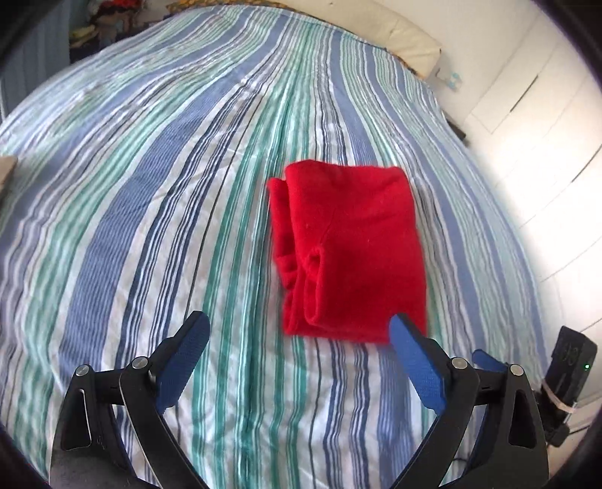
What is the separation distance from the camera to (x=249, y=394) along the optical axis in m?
0.164

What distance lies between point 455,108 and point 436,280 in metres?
2.112

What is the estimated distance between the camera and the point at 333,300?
215mm

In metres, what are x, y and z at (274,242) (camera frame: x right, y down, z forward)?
(-0.025, -0.010, 0.243)

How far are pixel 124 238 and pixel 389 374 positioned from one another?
0.314 m

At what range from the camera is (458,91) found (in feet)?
4.271

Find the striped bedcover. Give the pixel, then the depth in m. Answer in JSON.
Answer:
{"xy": [151, 188], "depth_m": 0.220}

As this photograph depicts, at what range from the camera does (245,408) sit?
0.158 m

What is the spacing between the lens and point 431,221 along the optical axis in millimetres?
384

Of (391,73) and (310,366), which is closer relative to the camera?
(310,366)

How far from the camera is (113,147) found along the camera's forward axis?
22.5cm

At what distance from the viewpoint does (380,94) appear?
783mm

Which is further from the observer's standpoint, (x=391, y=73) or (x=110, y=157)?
(x=391, y=73)

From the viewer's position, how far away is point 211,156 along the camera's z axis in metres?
0.274

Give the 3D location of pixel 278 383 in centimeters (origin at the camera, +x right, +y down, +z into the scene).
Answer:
(-1.7, 11.3, 17.8)

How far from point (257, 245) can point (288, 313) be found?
7.6cm

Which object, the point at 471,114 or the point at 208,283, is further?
the point at 471,114

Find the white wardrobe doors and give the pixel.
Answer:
(546,123)

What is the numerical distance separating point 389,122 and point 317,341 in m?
0.696
